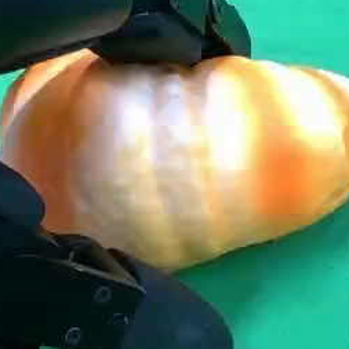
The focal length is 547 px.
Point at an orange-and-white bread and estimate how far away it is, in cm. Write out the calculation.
Position in the image: (206, 162)
Opposite edges: (180, 268), (187, 69)
Apparent size = sqrt((187 - 180)^2 + (268 - 69)^2) = 199 px
Actual size ≈ 4.8 cm
Distance from the camera = focal length * actual size / apparent size = 547 * 4.8 / 199 = 13.2 cm
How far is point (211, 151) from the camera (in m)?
0.121
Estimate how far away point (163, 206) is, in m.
0.123
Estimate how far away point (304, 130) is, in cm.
12.5
